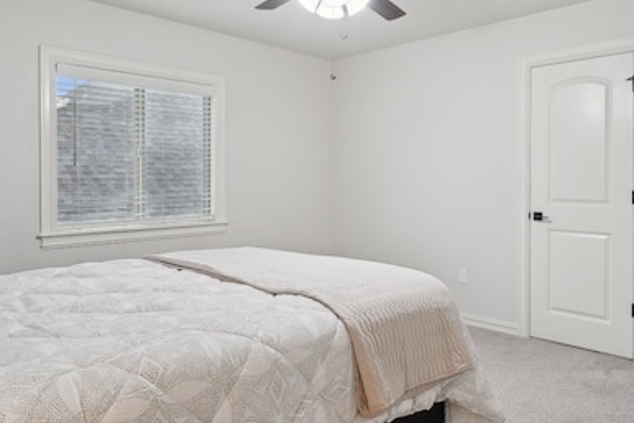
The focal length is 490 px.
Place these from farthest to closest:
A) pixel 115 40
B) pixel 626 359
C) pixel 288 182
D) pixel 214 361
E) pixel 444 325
pixel 288 182 > pixel 115 40 > pixel 626 359 > pixel 444 325 > pixel 214 361

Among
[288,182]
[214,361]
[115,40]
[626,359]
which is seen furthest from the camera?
[288,182]

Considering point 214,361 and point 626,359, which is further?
point 626,359

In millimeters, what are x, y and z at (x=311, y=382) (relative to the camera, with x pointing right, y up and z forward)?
(-8, -532, 1586)

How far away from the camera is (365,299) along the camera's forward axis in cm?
186

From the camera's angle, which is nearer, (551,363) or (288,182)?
(551,363)

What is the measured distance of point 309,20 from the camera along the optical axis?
3.76 metres

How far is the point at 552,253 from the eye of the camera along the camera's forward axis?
345 centimetres

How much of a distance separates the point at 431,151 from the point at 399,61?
0.91 meters

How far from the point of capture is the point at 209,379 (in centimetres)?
138

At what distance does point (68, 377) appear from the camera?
49.7 inches

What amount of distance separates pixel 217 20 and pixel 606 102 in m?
2.95

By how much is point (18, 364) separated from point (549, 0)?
11.3ft

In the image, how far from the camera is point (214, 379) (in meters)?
1.39

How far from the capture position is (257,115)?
14.7ft

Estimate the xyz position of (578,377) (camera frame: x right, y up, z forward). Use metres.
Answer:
(1.59, -1.01, 2.85)

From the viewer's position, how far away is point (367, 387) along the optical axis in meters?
1.67

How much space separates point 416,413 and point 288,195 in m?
3.00

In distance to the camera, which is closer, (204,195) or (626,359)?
(626,359)

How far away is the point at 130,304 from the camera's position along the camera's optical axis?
1.91 m

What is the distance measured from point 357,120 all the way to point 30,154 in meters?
2.69

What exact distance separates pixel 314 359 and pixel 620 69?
286 cm

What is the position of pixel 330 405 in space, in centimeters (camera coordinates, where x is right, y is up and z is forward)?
(5, -62, 163)
